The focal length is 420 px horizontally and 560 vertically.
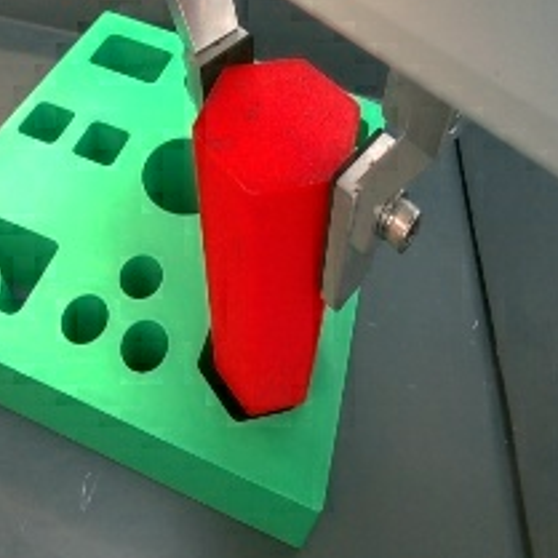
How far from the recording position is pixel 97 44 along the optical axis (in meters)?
0.31

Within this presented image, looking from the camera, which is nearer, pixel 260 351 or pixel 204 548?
pixel 260 351

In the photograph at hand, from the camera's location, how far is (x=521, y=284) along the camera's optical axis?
282 mm

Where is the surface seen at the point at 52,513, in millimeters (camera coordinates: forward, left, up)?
(199, 113, -88)

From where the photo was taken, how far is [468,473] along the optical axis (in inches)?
9.39

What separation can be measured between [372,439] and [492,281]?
0.435 feet

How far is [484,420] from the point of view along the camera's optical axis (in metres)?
0.26

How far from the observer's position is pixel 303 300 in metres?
0.15

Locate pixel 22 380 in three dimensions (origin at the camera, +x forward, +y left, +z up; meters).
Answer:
(0.187, 0.119, -0.035)

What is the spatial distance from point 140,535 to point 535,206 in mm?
299

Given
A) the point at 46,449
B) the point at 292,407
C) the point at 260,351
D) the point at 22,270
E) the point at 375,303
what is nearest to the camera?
the point at 260,351

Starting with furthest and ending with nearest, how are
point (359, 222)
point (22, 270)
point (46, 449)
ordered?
point (22, 270) > point (46, 449) > point (359, 222)

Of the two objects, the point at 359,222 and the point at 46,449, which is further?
the point at 46,449

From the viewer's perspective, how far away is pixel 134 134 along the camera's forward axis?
26.4 cm

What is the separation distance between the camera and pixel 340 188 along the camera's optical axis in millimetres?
112

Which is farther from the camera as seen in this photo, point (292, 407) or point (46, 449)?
point (46, 449)

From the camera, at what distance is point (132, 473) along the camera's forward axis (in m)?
0.21

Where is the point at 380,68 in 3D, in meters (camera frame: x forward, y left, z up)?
(0.395, -0.094, 0.147)

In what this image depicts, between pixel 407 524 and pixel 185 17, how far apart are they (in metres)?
0.21

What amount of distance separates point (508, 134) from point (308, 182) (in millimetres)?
56

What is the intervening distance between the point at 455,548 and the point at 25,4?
48.2 centimetres

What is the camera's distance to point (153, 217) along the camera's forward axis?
0.23m

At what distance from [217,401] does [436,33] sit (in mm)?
146
